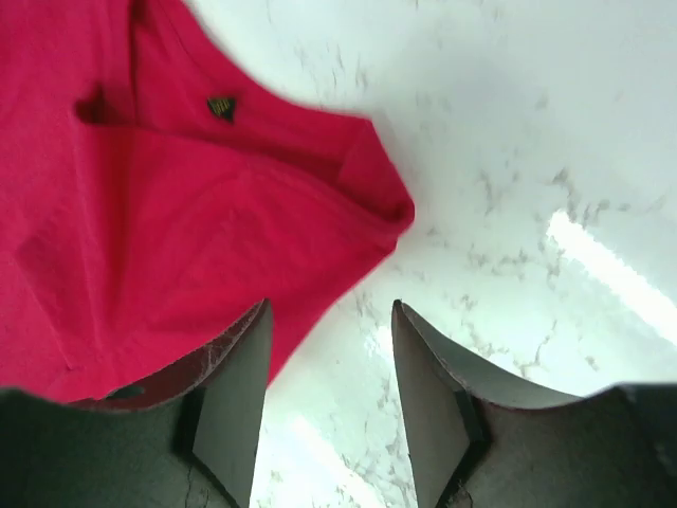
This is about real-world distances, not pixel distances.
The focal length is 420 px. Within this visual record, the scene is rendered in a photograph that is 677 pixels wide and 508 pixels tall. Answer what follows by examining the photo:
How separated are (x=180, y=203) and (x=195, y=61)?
0.075 metres

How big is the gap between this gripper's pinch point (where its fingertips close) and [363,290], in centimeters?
5.5

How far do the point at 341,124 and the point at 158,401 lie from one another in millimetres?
152

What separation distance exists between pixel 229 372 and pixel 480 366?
5.4 cm

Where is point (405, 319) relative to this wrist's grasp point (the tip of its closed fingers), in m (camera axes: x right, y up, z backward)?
(0.023, 0.002, 0.025)

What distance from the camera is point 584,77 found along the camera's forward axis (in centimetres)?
15.5

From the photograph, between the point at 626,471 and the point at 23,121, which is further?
the point at 23,121

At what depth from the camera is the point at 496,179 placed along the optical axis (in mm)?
172

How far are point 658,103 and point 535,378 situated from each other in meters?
0.116

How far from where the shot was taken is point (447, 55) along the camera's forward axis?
0.563 ft

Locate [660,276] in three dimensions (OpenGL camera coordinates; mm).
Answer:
(123, -8, -155)

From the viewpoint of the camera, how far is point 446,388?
7.6 cm

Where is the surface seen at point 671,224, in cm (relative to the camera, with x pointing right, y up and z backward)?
(12.4, 1.1, -15.2)

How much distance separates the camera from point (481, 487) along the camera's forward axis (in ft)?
0.211

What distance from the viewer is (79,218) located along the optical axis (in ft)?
0.850

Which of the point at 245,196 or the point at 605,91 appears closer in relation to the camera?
the point at 605,91

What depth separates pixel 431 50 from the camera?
17.4cm

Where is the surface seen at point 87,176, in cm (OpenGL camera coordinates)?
(-14.4, 4.5, -23.7)

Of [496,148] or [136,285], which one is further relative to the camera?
[136,285]

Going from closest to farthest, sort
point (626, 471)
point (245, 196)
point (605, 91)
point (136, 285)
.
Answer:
point (626, 471) < point (605, 91) < point (245, 196) < point (136, 285)

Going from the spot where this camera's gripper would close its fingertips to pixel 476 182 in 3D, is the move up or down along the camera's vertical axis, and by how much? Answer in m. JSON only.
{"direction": "up", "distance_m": 0.051}

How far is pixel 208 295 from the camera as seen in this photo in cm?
23.4

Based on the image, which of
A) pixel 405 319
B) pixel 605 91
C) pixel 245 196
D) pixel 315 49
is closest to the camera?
pixel 405 319

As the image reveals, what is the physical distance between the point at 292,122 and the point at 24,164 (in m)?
0.207

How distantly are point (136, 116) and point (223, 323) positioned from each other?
0.129 m

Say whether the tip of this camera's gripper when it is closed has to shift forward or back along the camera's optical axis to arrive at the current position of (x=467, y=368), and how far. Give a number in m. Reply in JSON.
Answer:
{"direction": "back", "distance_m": 0.062}

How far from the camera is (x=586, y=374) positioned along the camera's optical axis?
17.0 cm
